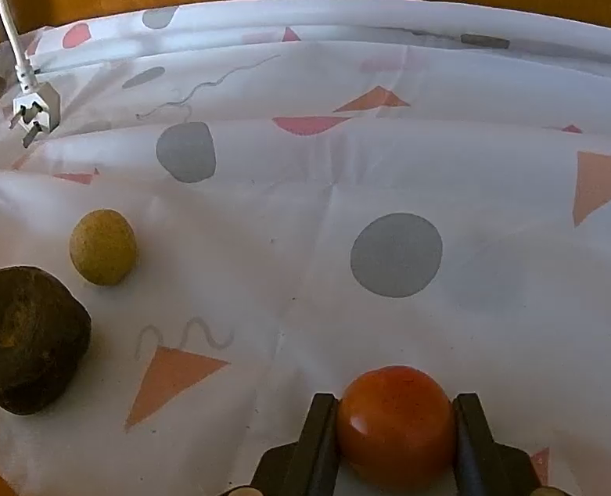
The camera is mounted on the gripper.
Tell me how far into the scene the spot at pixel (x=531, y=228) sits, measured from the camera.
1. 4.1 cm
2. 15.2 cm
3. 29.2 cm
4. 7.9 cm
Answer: 2
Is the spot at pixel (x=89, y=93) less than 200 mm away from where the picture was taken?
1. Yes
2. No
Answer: 2
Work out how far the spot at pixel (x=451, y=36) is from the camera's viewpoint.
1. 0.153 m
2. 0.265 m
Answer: 2
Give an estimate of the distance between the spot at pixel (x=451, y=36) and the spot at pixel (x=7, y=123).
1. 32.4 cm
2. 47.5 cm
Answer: 1
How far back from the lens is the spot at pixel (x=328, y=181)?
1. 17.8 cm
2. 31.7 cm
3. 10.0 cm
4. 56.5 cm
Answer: 1
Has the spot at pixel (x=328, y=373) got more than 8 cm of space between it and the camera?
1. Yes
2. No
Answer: 1
